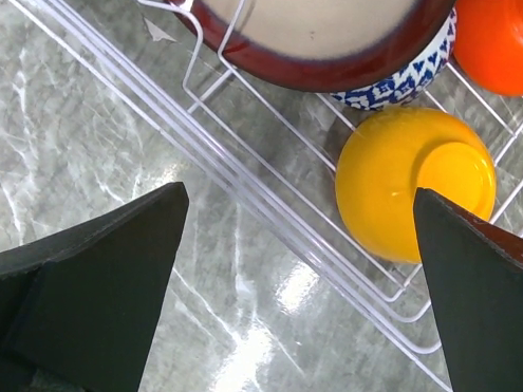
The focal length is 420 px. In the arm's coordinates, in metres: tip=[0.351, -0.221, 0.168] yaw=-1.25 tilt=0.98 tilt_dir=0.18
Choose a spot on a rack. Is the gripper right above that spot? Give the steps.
Rack: at (287, 186)
Spot straight below the gripper: (265, 189)
Offset right in the picture ≈ 0.016 m
Offset up in the picture ≈ 0.003 m
Picture right, in the arm's axes = (cos(yaw), sin(yaw)) = (cos(-1.25), sin(-1.25)) = (0.315, -0.949)
Picture up, in the arm's axes = (-sin(yaw), cos(yaw)) = (0.949, 0.315)
Move = offset right * picture right + offset up * picture up = 0.016 * (0.315, -0.949) + 0.003 * (0.949, 0.315) = (0.008, -0.014) m
Target = tip + move = (0.351, -0.221) + (0.008, -0.014) = (0.359, -0.235) m
Length of the move = sqrt(0.008^2 + (-0.014)^2) = 0.016 m
Lined up (within 0.02 m)? 0.016 < 0.02, so yes
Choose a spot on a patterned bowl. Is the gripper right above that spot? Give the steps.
Patterned bowl: at (395, 91)
Spot straight below the gripper: (265, 189)
Offset right in the picture ≈ 0.076 m
Offset up in the picture ≈ 0.063 m
Picture right, in the arm's axes = (cos(yaw), sin(yaw)) = (cos(-1.25), sin(-1.25)) = (0.315, -0.949)
Picture up, in the arm's axes = (-sin(yaw), cos(yaw)) = (0.949, 0.315)
Move = offset right * picture right + offset up * picture up = 0.076 * (0.315, -0.949) + 0.063 * (0.949, 0.315) = (0.084, -0.052) m
Target = tip + move = (0.351, -0.221) + (0.084, -0.052) = (0.435, -0.273) m
Length of the move = sqrt(0.084^2 + (-0.052)^2) = 0.099 m
Lined up (within 0.02 m)? 0.099 >= 0.02, so no
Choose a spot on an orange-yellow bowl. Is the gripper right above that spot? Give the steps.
Orange-yellow bowl: at (407, 149)
Spot straight below the gripper: (265, 189)
Offset right in the picture ≈ 0.077 m
Offset up in the picture ≈ 0.025 m
Picture right, in the arm's axes = (cos(yaw), sin(yaw)) = (cos(-1.25), sin(-1.25)) = (0.315, -0.949)
Picture up, in the arm's axes = (-sin(yaw), cos(yaw)) = (0.949, 0.315)
Move = offset right * picture right + offset up * picture up = 0.077 * (0.315, -0.949) + 0.025 * (0.949, 0.315) = (0.048, -0.065) m
Target = tip + move = (0.351, -0.221) + (0.048, -0.065) = (0.399, -0.286) m
Length of the move = sqrt(0.048^2 + (-0.065)^2) = 0.081 m
Lined up (within 0.02 m)? 0.081 >= 0.02, so no
